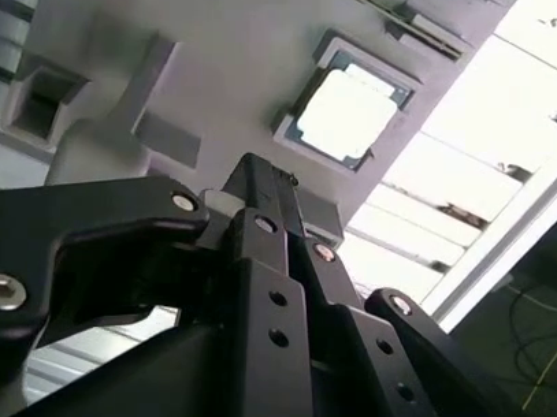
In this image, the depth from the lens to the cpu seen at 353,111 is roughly 297mm.
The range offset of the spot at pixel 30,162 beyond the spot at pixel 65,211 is 234mm.
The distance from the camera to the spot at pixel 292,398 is 75mm.
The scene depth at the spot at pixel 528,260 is 1380mm.
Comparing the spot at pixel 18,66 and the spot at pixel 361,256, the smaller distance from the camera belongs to the spot at pixel 18,66.
